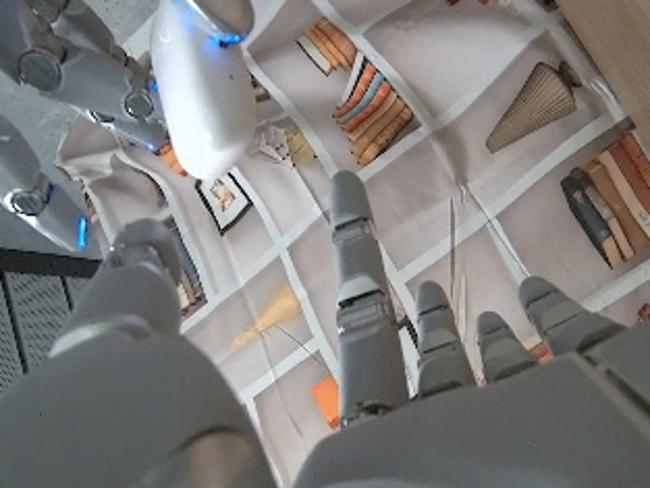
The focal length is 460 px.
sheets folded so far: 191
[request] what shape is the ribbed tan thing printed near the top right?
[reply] like a cone or fan
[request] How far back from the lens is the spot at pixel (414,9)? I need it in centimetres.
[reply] About 70.5 cm
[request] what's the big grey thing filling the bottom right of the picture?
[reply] a robot hand
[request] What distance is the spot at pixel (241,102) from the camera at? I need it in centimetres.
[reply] About 16.5 cm
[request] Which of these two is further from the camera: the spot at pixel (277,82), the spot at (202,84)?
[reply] The spot at pixel (277,82)
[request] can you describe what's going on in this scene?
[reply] a grey robot hand is reaching over a wrinkled sheet printed with shelves, books and decorations. more grey robot parts and a smooth white piece with blue lights show up toward the top left.
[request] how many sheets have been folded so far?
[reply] 191 sheets have been folded so far.
